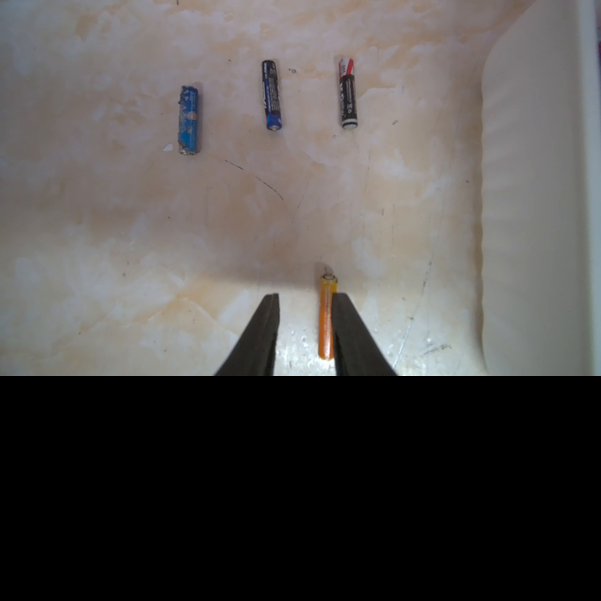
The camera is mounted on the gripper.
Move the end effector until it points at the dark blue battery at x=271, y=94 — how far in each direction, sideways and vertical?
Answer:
0.8 in left, then 3.0 in up
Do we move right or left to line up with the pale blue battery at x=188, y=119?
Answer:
left
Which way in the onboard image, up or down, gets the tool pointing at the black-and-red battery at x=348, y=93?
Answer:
up
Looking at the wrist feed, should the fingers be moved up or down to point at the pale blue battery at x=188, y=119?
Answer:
up
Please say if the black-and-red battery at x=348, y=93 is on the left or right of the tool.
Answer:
right
